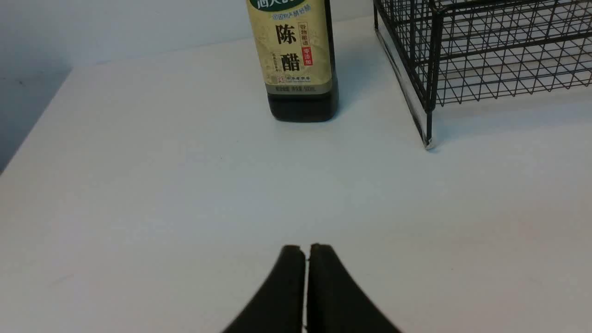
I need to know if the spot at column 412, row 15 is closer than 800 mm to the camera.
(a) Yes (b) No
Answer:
a
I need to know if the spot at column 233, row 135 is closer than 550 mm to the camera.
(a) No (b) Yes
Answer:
b
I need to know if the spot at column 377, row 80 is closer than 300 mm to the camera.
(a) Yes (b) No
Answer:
b
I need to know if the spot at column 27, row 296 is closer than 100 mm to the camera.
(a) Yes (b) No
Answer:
b
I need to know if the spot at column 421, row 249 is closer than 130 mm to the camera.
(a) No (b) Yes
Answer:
a
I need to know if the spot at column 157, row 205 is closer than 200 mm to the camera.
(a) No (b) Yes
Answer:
a
